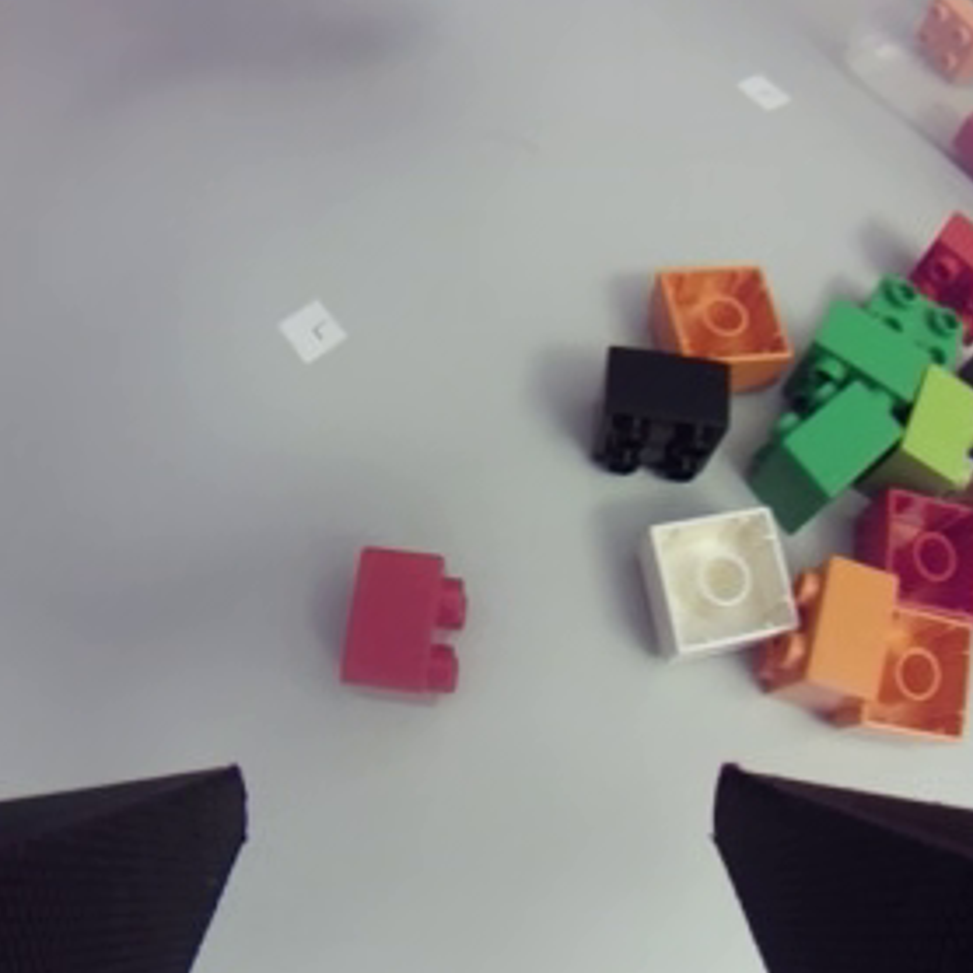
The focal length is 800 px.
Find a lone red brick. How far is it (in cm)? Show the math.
Pixel: (407, 621)
Opposite edges: (396, 690), (412, 551)
Apparent span = √((412 - 396)² + (690 - 551)²) = 140 px
Real span ≈ 3.1 cm
Distance from the camera = focal length × real span / apparent span = 800 × 3.1 / 140 = 17.7 cm
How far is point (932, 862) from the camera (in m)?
0.058
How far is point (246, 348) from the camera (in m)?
0.229
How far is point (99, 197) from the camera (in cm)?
24.9
